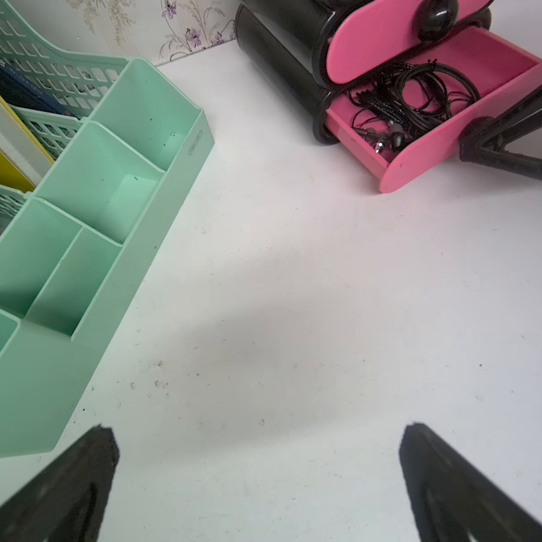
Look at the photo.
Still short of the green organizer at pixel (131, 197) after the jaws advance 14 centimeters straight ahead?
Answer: yes
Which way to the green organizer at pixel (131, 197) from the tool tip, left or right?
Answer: left
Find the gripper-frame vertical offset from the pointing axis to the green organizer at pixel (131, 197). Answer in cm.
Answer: 0.8 up
